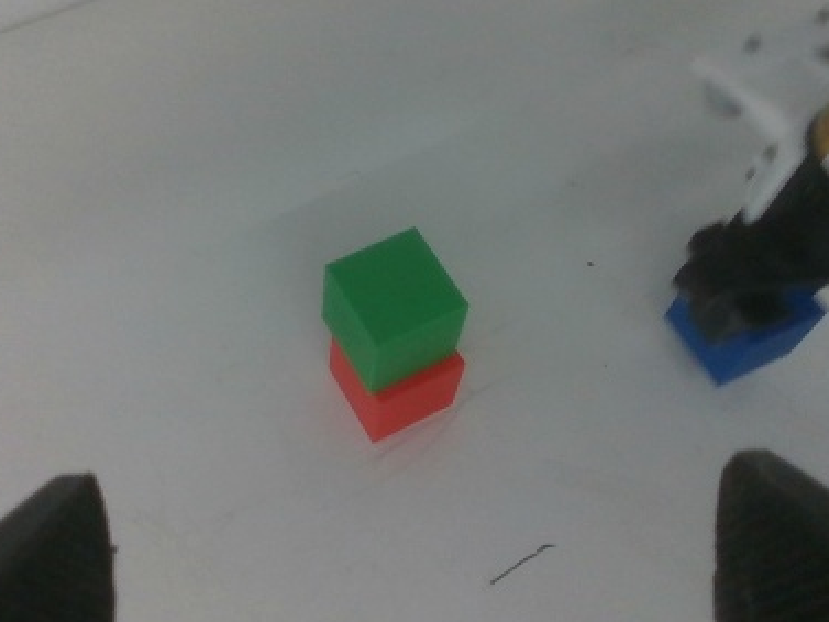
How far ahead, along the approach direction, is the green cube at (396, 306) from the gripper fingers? Roughly 0.311 m
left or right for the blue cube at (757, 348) Right
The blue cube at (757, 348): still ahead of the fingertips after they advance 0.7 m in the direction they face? No
